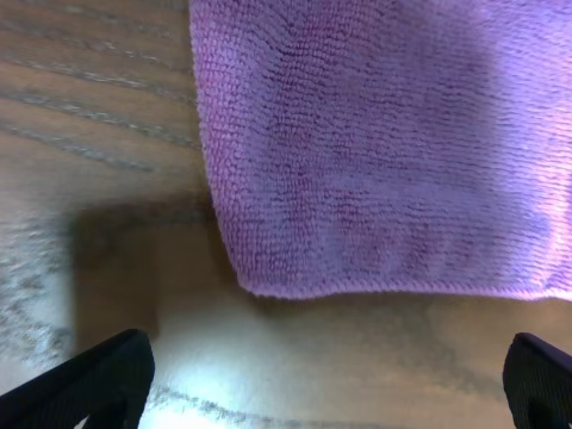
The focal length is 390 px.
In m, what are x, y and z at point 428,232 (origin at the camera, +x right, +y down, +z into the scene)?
(0.041, 0.005, 0.107)

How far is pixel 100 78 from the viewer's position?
10.0 cm

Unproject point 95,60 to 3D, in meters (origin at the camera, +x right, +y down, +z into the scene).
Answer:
(-0.046, -0.038, 0.099)

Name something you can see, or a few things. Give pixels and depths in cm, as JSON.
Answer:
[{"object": "cloth", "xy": [418, 142], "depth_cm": 11.0}]

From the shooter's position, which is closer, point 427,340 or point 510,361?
point 510,361

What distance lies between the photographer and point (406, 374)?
12.6cm

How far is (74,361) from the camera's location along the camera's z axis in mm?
79

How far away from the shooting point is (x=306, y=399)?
12.1 centimetres

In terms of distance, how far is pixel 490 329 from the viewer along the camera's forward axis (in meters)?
0.131

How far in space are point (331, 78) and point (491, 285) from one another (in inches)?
3.11

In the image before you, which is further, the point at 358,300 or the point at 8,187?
the point at 358,300

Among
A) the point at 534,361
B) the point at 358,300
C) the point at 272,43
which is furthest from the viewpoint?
the point at 358,300

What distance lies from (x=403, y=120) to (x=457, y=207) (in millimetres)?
30

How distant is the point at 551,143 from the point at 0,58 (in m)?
0.154

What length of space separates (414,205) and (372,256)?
0.019m

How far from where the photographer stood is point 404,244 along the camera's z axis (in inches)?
4.16

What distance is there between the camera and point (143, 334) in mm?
97

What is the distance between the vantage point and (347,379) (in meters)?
0.122
